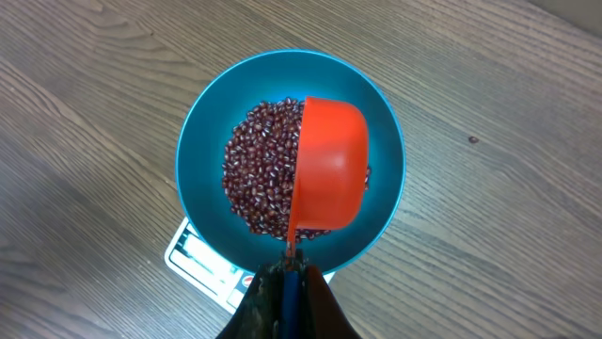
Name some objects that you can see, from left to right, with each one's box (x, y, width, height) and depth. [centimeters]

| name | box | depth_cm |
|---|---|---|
| white kitchen scale | [165, 218, 88, 96] | 30.4 |
| blue bowl | [176, 49, 229, 224] | 25.2 |

